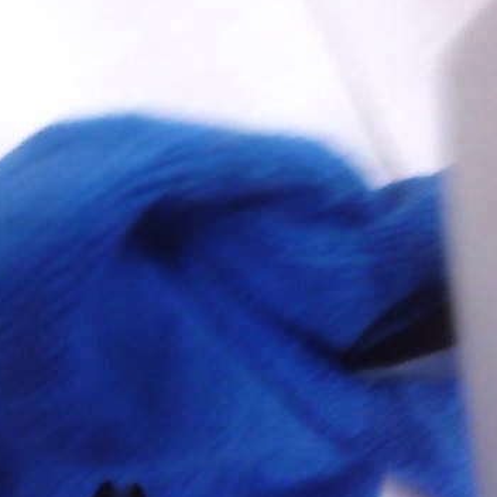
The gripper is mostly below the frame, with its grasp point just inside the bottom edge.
How much more must the gripper move forward for its fingers to be level with the rag at (72,362) in mm? Number only.
Answer:
38
How far is the rag at (72,362) displaced sideways from the gripper fingers in mm? Number only. Count right as positive.
Answer:
-14
